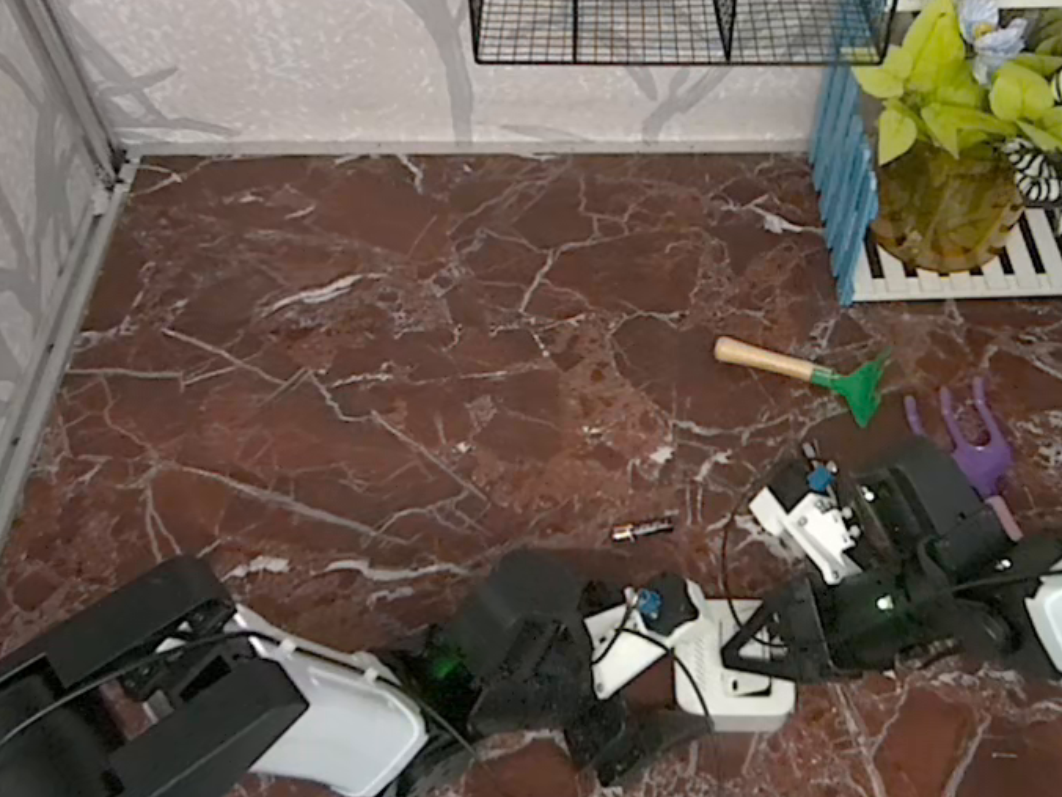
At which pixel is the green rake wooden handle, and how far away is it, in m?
(858, 384), 1.044 m
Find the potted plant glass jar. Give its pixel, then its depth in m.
(998, 121), 0.917 m
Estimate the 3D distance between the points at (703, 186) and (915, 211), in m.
0.217
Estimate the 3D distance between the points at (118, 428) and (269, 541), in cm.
18.7
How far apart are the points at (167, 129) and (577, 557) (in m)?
0.667
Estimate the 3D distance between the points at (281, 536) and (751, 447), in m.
0.403
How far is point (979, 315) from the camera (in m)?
1.100
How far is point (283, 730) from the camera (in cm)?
48.8
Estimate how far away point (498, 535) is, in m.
0.956
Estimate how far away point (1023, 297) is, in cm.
110.3
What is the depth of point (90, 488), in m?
0.983
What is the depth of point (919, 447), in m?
0.743
